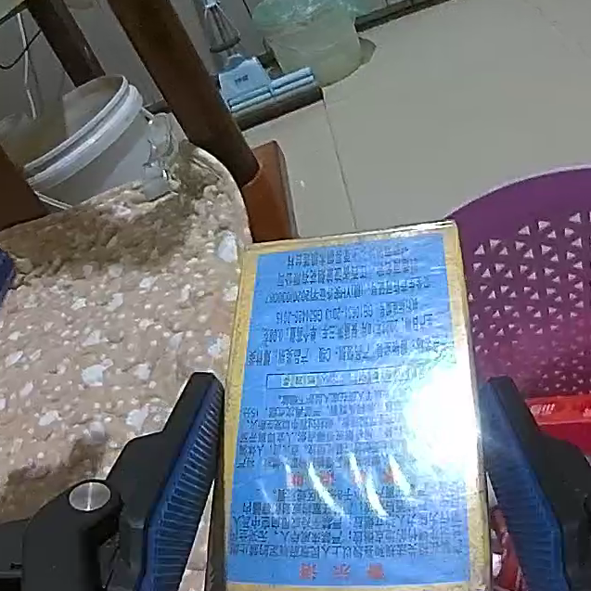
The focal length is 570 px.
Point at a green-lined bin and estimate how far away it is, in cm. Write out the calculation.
Position in the image: (310, 27)
Opposite edges: (274, 53), (359, 10)
Apparent size = sqrt((359 - 274)^2 + (53 - 10)^2) = 95 px
Actual size: about 23.3 cm
Depth = focal length * actual size / apparent size = 570 * 23.3 / 95 = 139.8 cm
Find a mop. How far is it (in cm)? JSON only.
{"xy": [257, 85], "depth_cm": 131.2}
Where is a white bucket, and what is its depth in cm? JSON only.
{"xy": [95, 146], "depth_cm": 86.1}
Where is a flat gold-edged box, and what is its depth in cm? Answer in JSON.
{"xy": [354, 424], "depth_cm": 10.6}
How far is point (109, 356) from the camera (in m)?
0.274
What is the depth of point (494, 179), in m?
0.938
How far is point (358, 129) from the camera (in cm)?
119.7
